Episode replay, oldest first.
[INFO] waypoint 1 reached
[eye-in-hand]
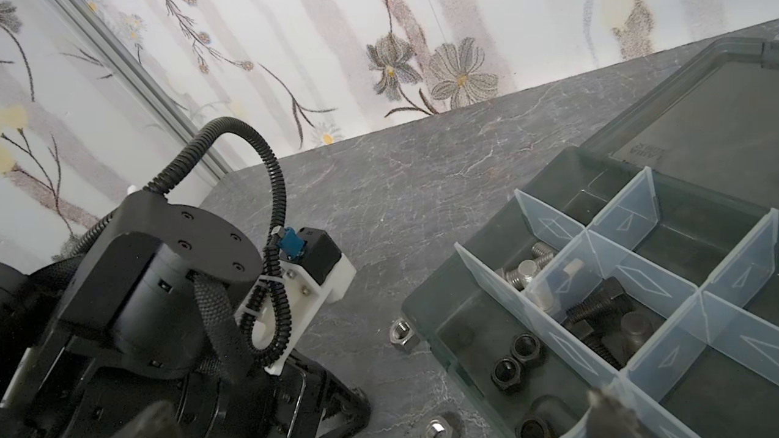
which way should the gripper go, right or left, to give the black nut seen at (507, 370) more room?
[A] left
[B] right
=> A
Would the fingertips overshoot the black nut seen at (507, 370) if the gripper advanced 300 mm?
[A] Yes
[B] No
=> A
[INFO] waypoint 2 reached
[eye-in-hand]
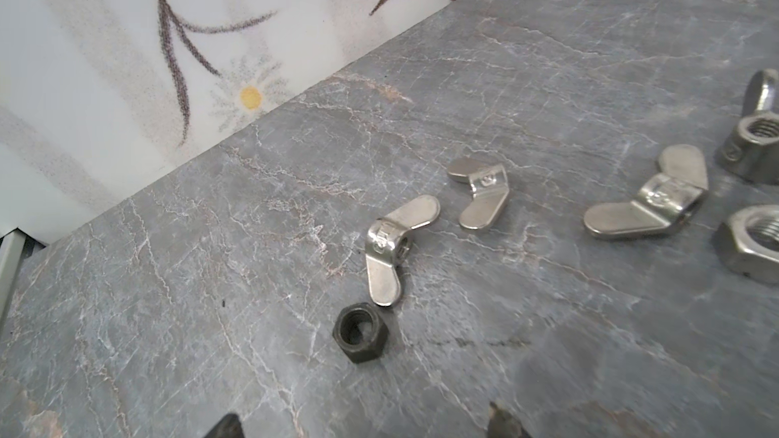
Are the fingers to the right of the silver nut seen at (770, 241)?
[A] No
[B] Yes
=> A
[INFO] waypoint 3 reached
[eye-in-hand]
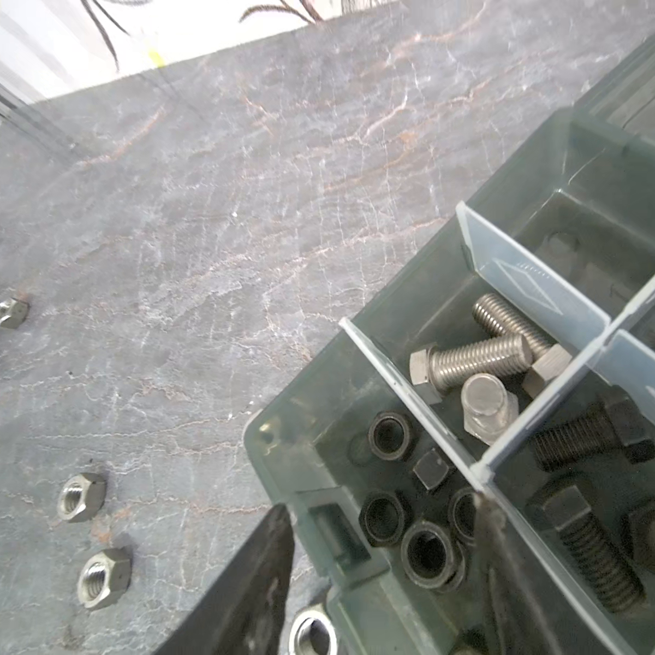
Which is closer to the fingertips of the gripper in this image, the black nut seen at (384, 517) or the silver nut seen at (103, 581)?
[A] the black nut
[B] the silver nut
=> A
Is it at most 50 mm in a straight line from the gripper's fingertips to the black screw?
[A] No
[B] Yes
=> A
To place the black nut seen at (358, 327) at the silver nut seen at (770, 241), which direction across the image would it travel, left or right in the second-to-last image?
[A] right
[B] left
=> A
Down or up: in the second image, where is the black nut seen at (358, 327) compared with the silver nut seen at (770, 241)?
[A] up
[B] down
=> B
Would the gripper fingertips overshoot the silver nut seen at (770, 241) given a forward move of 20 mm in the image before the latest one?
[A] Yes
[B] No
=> B
